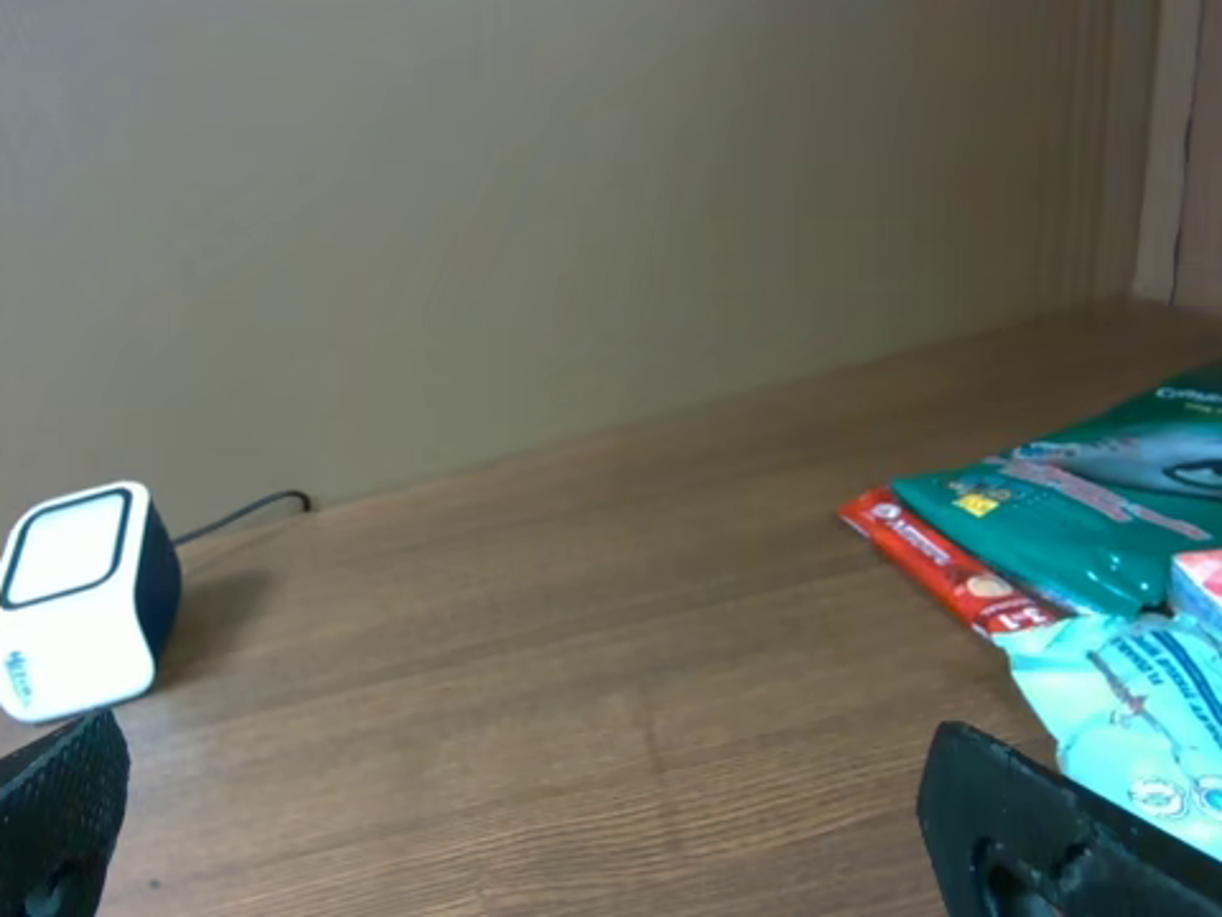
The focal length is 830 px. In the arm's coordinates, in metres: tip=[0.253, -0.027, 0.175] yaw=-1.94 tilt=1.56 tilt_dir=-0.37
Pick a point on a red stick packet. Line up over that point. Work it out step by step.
Red stick packet: at (966, 584)
Spot straight below the gripper: below the image
Offset right in the image ~ 0.166 m
Offset up in the image ~ 0.250 m
Image right, in the arm's axes = (cos(yaw), sin(yaw)) = (cos(-1.94), sin(-1.94)) = (-0.361, -0.933)
Image up, in the arm's axes = (-sin(yaw), cos(yaw)) = (0.933, -0.361)
Move = offset right * image right + offset up * image up = 0.166 * (-0.361, -0.933) + 0.250 * (0.933, -0.361) = (0.173, -0.245) m
New position = tip + move = (0.253, -0.027) + (0.173, -0.245) = (0.426, -0.272) m
Length of the move = sqrt(0.173**2 + (-0.245)**2) = 0.300 m
Already lined up (within 0.02 m)? 0.300 >= 0.02, so no
